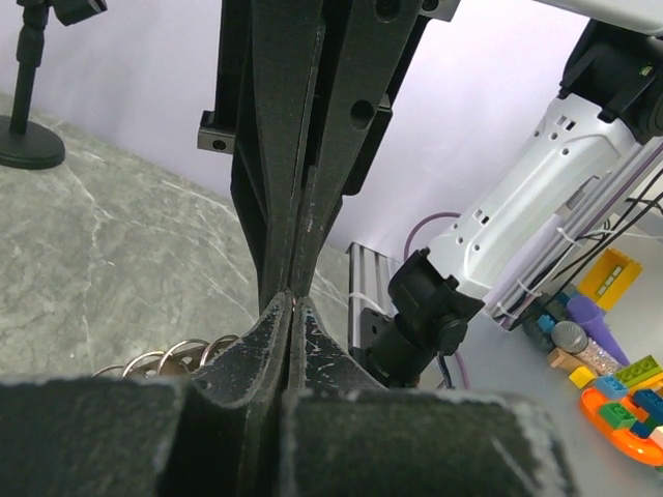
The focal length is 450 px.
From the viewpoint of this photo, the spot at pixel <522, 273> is 78.3 cm away.
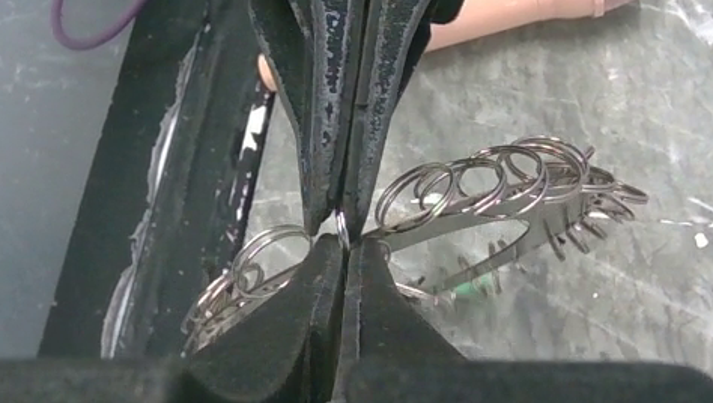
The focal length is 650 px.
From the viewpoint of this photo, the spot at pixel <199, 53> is 44.7 cm away.
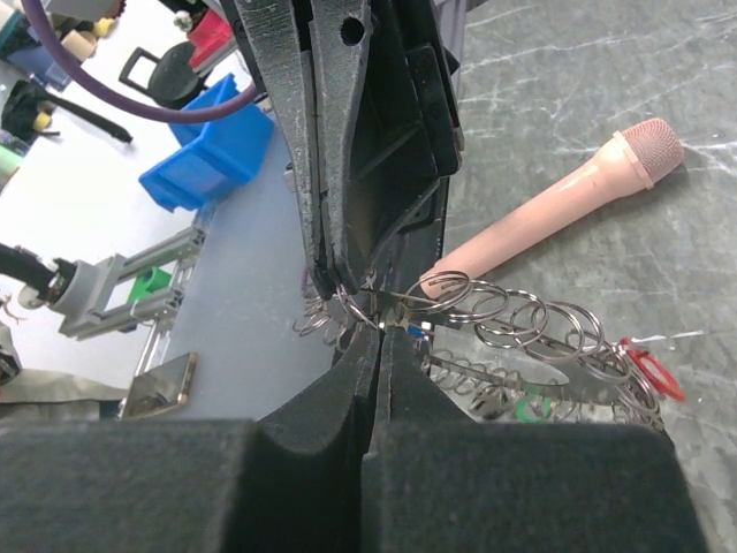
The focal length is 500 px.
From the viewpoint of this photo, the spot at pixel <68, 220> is 207.9 cm away.
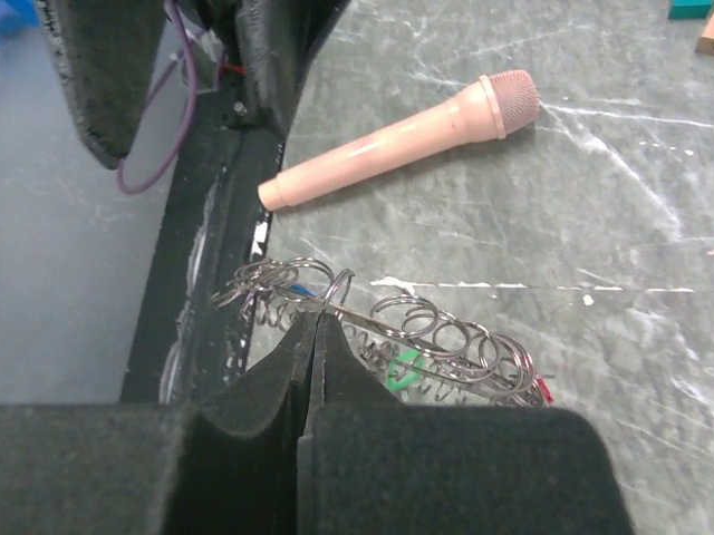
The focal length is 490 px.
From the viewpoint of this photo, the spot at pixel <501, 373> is 33.6 cm away.
